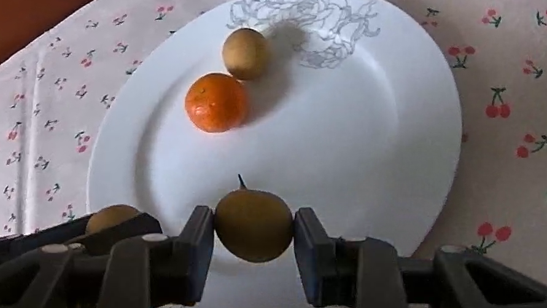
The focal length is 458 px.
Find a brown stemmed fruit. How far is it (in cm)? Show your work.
Pixel: (253, 228)
Edge pixels: (244, 260), (262, 191)
Size in the image = sqrt((262 - 244)**2 + (260 - 191)**2) = 71 px
Physical size ~ 2.2 cm
Distance from the camera = focal length * physical size / size in the image = 458 * 2.2 / 71 = 14.2 cm
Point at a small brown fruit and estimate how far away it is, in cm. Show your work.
Pixel: (245, 52)
Edge pixels: (245, 27), (245, 80)
Size in the image = 80 - 27 = 53 px
Physical size ~ 2.9 cm
Distance from the camera = focal length * physical size / size in the image = 458 * 2.9 / 53 = 25.1 cm
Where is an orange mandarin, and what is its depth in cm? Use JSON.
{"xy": [216, 103], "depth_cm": 23.2}
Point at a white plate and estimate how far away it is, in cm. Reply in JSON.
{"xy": [380, 128], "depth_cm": 20.9}
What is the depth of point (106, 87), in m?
0.316
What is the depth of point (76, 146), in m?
0.295
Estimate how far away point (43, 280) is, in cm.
7.4
